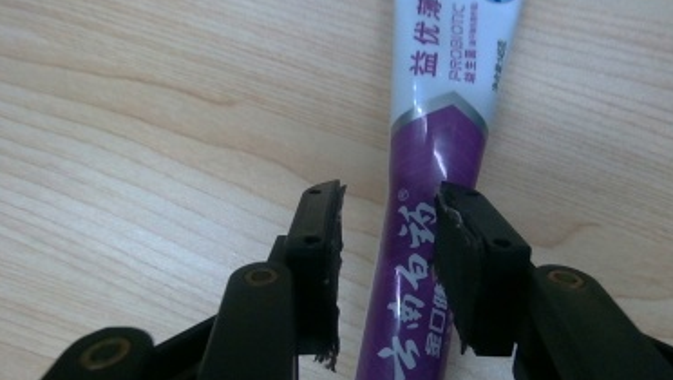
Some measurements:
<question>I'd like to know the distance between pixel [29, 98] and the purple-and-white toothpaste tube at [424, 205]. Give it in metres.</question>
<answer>0.157 meters.</answer>
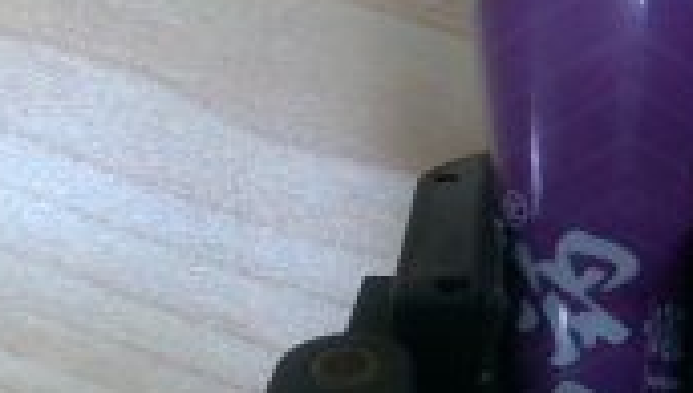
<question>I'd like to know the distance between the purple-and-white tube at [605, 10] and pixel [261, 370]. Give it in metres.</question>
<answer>0.074 meters.</answer>
